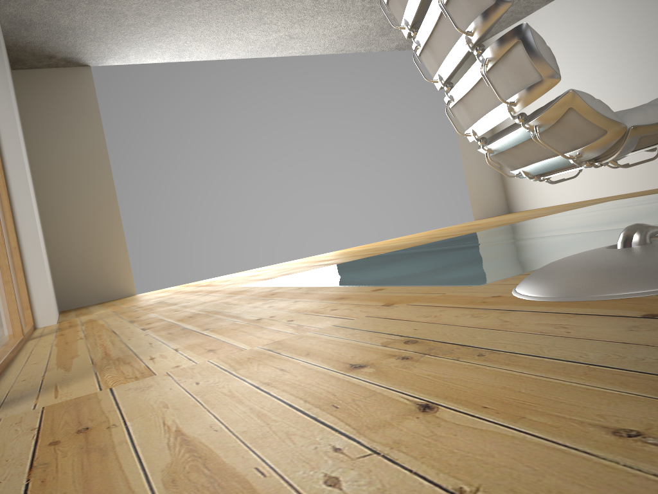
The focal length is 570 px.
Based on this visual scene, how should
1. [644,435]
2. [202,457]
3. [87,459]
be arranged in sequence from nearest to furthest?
[644,435], [202,457], [87,459]

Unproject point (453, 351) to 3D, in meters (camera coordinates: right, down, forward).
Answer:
(0.20, 0.19, 0.91)

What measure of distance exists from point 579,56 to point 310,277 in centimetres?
516

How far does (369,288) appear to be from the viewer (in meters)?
2.08

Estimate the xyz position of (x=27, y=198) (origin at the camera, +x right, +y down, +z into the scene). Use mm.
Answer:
(-1982, -207, 3749)

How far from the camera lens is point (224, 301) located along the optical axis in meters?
2.78

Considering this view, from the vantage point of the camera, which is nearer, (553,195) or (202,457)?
(202,457)

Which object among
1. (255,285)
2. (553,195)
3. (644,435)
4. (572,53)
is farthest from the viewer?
(553,195)

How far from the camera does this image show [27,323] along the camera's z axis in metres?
3.47

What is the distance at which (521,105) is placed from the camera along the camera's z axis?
108cm

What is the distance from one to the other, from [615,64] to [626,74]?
7.2 inches

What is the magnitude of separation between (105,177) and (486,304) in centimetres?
544

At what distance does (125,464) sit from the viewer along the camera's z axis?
0.69 m

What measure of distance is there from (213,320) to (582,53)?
20.3ft

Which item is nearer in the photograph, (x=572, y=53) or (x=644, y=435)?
(x=644, y=435)

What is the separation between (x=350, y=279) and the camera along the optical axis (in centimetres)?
261

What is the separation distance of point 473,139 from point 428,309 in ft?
1.46

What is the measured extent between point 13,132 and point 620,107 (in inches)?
236

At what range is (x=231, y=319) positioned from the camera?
198 cm

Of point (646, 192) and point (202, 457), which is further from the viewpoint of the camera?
point (646, 192)

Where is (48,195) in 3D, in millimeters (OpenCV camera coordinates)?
(-2811, -341, 5707)

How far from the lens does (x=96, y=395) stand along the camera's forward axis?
3.74ft

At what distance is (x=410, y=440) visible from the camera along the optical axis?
581 mm
